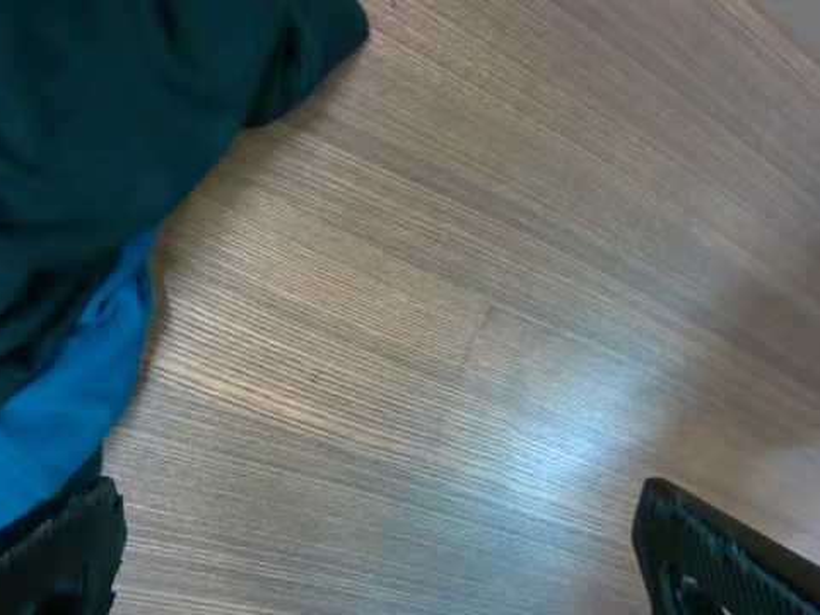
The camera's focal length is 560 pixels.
Input: Dragging the royal-blue garment @ column 24, row 450 to the right in the image: toward the centre or away from the centre? Answer in JSON.
Output: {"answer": "toward the centre"}
Input: Placing a thin print of this photo face up on a lightbox and looking down, which side would the black garment @ column 43, row 113 appear on: left or right? Answer in JSON.
Output: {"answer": "left"}
